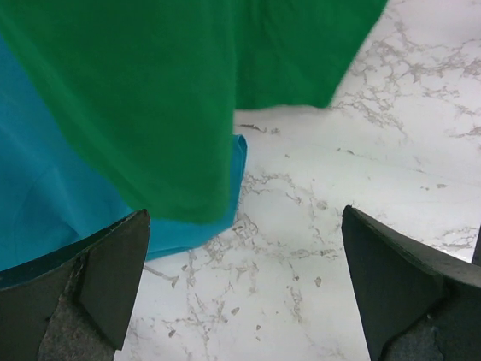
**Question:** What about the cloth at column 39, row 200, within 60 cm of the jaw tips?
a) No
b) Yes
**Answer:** b

